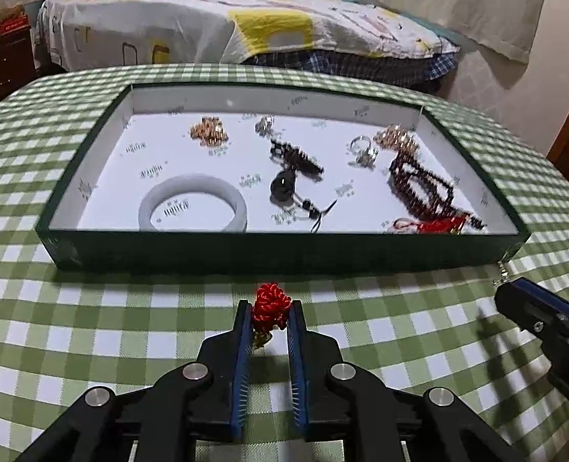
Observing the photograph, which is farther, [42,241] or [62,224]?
[62,224]

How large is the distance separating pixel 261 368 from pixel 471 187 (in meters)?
0.247

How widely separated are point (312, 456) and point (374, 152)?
242 millimetres

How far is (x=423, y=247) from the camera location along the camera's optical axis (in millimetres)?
177

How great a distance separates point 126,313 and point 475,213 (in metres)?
0.285

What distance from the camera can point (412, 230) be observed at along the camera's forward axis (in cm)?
22.0

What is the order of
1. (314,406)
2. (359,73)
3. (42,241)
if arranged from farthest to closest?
1. (359,73)
2. (42,241)
3. (314,406)

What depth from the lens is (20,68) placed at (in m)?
1.249

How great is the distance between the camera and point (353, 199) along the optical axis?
236 millimetres

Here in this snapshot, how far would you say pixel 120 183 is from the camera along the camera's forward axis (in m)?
0.212

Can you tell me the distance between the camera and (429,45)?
1.116 metres

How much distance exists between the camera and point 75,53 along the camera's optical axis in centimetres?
99.2

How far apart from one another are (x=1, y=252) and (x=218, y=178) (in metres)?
0.168

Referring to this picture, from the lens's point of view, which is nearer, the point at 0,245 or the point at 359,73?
the point at 0,245

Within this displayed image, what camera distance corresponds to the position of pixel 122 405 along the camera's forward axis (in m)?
0.063

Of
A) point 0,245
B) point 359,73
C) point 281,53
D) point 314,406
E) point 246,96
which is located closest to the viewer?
point 314,406

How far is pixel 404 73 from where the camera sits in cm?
107.1

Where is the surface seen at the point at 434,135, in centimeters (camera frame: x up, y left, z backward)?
(10.6, -16.7, -31.4)

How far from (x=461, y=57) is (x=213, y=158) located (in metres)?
1.718

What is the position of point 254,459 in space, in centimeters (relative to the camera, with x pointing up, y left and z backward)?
(-9.7, 1.2, -10.8)

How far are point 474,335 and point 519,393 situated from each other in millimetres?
53

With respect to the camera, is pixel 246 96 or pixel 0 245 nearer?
pixel 0 245

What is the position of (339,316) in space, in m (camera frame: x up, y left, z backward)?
(-0.046, -0.030, -0.166)
